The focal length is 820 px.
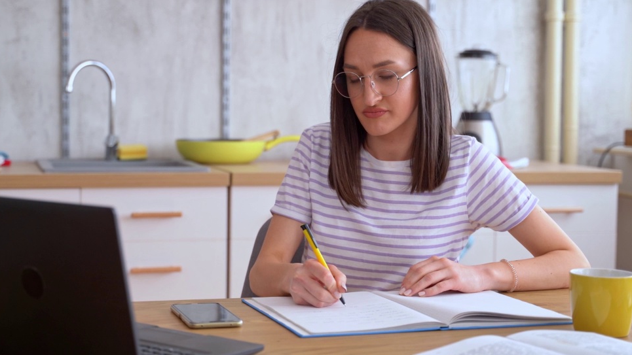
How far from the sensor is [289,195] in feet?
5.50

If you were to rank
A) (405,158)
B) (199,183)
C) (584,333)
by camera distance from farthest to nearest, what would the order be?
(199,183) > (405,158) > (584,333)

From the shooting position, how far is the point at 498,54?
139 inches

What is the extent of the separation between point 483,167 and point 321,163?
33cm

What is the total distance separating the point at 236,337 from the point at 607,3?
3031 mm

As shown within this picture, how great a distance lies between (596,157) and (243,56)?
163 cm

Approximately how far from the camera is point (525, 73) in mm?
3573

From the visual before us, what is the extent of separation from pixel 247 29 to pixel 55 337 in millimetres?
2477

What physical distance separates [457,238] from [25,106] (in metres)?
2.01

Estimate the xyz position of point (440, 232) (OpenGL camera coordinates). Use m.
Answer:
(0.25, -0.11, -1.63)

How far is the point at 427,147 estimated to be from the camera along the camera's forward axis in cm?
164

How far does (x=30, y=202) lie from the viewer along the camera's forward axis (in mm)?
867

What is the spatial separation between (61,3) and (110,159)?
24.5 inches

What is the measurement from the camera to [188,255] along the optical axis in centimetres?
265

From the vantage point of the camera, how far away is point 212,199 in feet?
8.72

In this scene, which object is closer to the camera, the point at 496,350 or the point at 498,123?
the point at 496,350

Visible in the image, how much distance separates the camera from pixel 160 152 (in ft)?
10.6

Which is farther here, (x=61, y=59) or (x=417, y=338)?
(x=61, y=59)

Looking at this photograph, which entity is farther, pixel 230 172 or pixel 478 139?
pixel 478 139

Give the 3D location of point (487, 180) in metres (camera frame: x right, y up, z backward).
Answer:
(0.34, -0.01, -1.63)

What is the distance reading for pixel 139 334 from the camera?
3.40 feet

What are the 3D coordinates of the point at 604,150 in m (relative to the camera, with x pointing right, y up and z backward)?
(1.23, 0.12, -3.54)

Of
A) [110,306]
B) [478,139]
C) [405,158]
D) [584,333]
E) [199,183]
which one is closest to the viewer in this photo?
[110,306]
